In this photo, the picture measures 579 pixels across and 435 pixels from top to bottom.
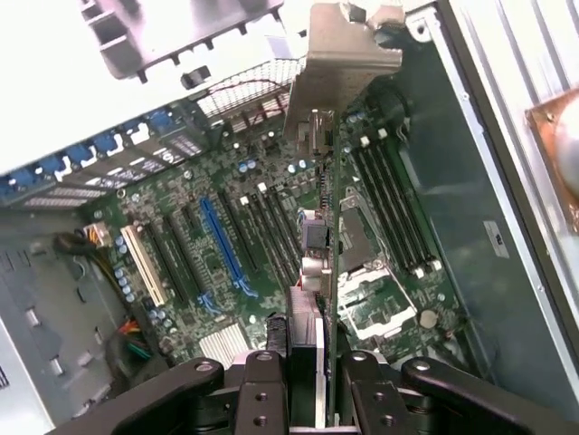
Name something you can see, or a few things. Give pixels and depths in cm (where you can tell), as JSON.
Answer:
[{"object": "motherboard", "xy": [181, 181], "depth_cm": 36.7}, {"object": "gpu", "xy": [327, 217]}]

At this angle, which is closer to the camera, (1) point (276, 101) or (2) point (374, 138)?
(1) point (276, 101)

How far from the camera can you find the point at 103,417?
0.077m

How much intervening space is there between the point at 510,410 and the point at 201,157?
33.8cm

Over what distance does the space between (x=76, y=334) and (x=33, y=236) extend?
0.086 meters

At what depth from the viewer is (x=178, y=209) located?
1.203ft

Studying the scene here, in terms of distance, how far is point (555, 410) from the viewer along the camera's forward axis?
283mm

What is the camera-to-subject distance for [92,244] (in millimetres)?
326

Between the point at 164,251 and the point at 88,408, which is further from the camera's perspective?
the point at 164,251

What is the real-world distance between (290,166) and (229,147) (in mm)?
67

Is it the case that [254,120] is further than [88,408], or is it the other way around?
[254,120]

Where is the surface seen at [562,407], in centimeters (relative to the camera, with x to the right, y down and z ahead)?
(20.7, 14.1, 26.8)

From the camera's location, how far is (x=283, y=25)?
387mm

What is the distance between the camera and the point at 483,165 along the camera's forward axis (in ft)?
0.759

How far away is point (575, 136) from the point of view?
384 mm

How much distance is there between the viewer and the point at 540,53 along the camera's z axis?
40.2 centimetres

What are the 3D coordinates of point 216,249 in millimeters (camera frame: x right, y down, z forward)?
(-75, 29, 370)

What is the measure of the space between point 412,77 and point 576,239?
0.986ft
